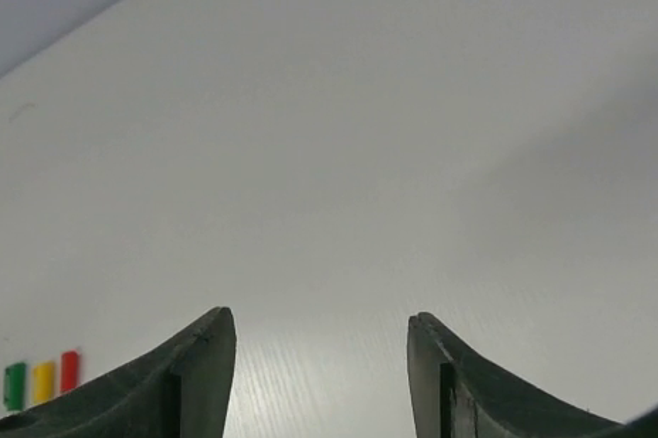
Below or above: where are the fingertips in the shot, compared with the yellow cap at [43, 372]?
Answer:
above
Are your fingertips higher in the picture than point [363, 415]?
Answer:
yes
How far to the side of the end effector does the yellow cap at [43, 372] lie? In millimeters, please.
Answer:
248 to the left
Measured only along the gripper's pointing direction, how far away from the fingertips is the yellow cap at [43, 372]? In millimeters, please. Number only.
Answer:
135
